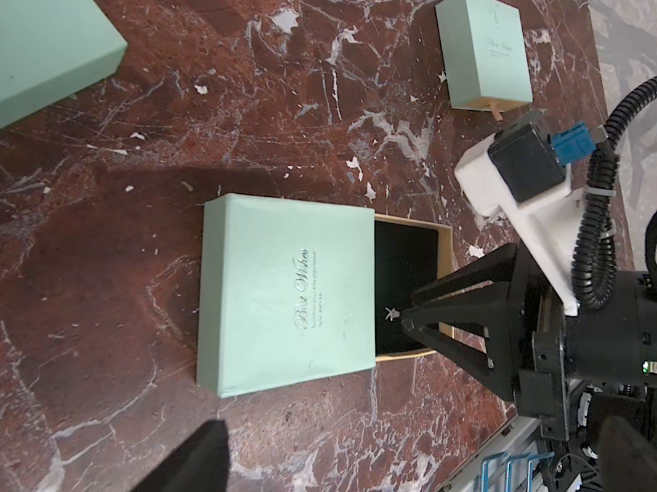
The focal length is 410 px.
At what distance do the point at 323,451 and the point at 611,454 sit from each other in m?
0.217

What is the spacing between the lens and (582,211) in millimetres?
149

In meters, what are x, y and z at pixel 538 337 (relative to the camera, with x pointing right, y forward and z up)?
(0.097, 0.179, -0.040)

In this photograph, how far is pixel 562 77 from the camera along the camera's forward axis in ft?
1.631

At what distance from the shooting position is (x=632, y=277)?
0.618ft

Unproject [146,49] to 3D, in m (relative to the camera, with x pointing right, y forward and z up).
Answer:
(-0.092, 0.234, 0.098)

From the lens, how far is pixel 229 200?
0.711ft

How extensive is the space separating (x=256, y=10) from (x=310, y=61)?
0.043m

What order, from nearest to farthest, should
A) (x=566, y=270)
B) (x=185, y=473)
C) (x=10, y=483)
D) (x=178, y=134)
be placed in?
(x=185, y=473) < (x=566, y=270) < (x=10, y=483) < (x=178, y=134)

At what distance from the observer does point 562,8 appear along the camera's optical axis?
1.683 ft

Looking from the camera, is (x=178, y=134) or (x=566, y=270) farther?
(x=178, y=134)

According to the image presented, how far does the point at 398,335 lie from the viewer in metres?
0.288

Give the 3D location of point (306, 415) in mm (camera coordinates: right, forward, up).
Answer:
(-10, 271, -96)

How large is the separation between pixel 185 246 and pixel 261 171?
5.9cm

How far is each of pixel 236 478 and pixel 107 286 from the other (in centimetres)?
11.7

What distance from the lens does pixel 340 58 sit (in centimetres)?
30.0

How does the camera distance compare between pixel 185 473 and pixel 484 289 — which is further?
pixel 484 289

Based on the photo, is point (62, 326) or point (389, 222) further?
point (389, 222)

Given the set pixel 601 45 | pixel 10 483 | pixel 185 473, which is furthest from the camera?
pixel 601 45

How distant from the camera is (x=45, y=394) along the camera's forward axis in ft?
0.686

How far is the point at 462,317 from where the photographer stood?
0.745ft

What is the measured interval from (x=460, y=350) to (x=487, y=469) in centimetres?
16.5

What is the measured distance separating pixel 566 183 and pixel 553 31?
18.57 inches
